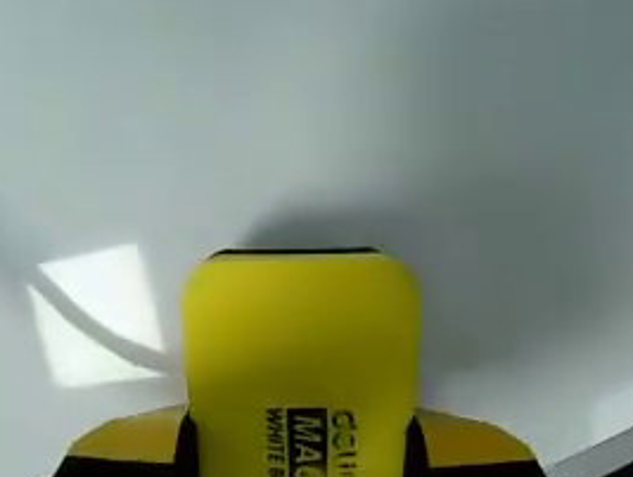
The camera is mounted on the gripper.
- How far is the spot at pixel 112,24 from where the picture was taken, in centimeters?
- 13.3 cm.
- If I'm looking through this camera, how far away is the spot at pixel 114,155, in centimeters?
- 13.6 cm.
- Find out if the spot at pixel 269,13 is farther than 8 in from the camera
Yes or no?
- No.
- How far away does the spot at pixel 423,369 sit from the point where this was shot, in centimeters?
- 14.7 cm.
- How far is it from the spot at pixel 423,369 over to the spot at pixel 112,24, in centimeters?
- 14.1 cm.
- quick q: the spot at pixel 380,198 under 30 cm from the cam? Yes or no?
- Yes.
